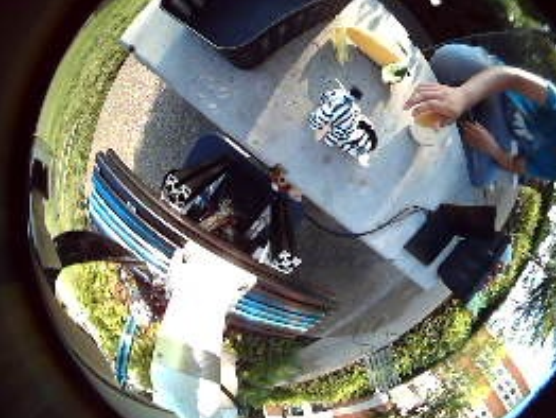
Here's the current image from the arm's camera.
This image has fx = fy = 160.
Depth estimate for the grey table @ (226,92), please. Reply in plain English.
The camera is separated from the grey table @ (226,92) by 303 mm.
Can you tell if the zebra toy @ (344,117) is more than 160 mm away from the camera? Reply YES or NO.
YES
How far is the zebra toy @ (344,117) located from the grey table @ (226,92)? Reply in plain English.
Measured in 3D, the distance from the zebra toy @ (344,117) to the grey table @ (226,92) is 268 mm.
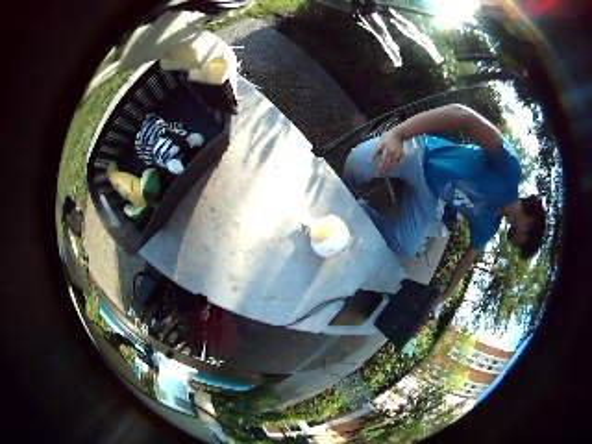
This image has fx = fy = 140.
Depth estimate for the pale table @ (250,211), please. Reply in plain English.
The camera is separated from the pale table @ (250,211) by 354 mm.
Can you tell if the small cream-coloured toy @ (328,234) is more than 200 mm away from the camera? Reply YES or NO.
YES
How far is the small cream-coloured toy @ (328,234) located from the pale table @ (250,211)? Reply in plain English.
Measured in 3D, the distance from the small cream-coloured toy @ (328,234) to the pale table @ (250,211) is 216 mm.
